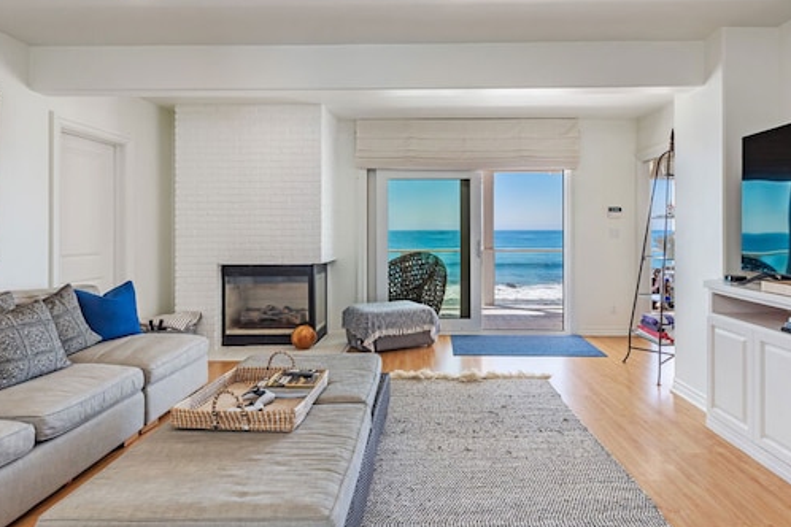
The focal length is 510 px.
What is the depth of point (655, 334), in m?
4.400
